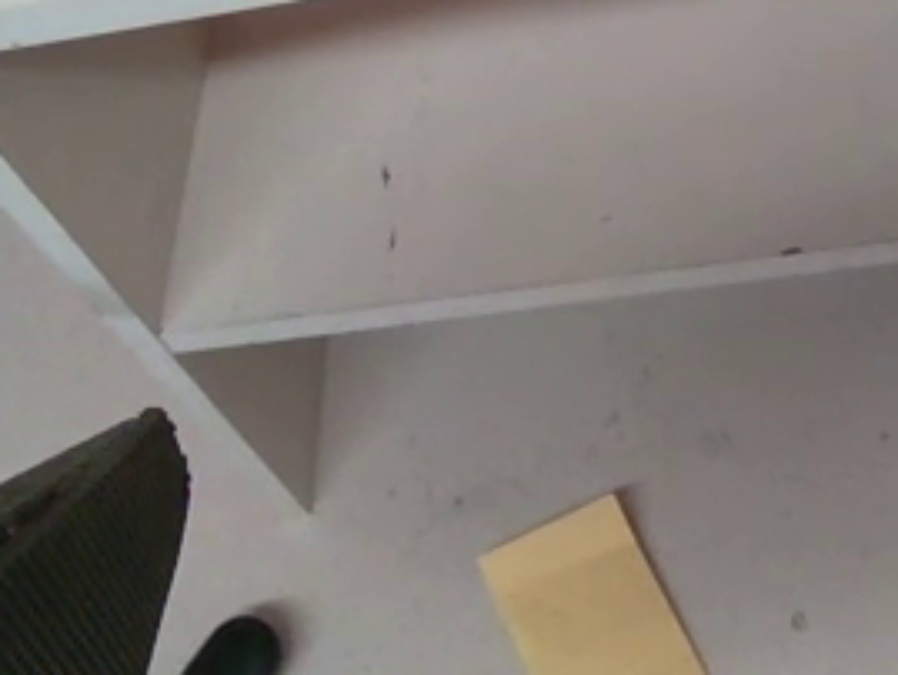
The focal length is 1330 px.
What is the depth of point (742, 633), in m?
0.428
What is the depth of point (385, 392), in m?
0.503
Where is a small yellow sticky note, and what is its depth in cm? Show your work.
Location: (589, 619)
Endpoints: (525, 662), (663, 597)
Apparent size = sqrt((663 - 525)**2 + (662 - 597)**2) = 153 px
True size ~ 5.0 cm
Distance = focal length * true size / apparent size = 1330 * 5.0 / 153 = 43.5 cm
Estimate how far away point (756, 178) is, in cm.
37.2
